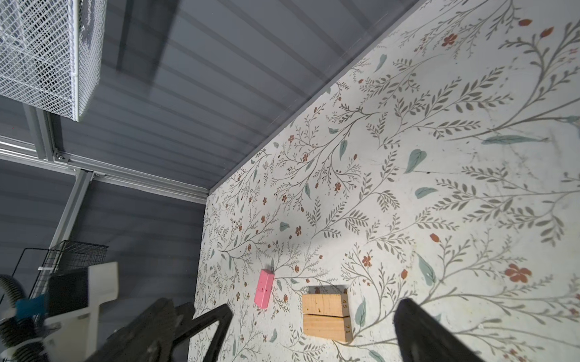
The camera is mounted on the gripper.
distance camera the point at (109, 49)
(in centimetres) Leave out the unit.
39.3
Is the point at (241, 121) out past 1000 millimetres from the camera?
no
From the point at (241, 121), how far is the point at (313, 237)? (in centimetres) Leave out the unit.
34.5
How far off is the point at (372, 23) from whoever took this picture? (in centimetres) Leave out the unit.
38.0
